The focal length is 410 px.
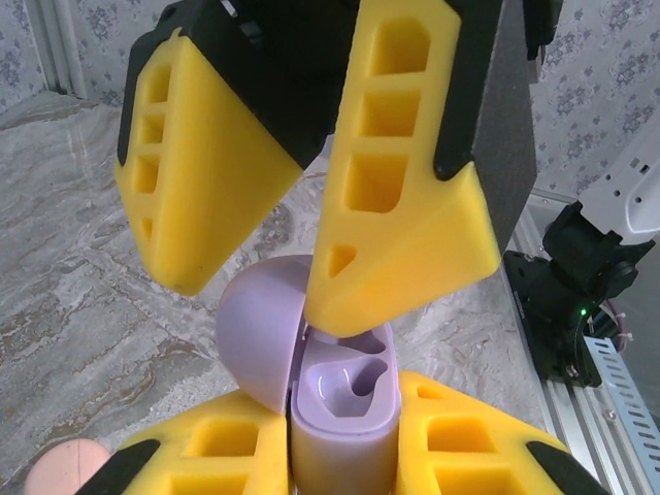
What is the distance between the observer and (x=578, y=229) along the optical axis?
0.412m

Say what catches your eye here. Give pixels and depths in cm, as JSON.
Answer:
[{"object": "lilac charging case", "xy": [344, 407], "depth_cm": 7.3}]

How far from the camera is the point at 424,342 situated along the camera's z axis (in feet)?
1.403

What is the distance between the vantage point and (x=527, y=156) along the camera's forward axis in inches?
3.55

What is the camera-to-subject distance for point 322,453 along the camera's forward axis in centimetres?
6.6

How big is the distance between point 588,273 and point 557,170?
38.4 centimetres

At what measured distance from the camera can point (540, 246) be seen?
60.5cm

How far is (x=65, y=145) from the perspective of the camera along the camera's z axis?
0.541m

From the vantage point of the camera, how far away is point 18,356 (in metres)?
0.326

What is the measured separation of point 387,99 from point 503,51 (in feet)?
0.063

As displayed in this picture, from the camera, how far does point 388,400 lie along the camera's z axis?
0.070 meters

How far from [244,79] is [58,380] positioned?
321mm

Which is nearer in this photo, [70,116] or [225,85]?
[225,85]

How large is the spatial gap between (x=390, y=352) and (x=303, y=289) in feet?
0.072

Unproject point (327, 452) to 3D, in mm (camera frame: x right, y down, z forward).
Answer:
(-1, 33, 65)

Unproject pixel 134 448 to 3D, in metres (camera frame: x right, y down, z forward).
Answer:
(-0.030, 0.030, 0.060)

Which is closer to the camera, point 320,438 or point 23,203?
point 320,438

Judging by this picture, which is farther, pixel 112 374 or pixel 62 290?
pixel 62 290
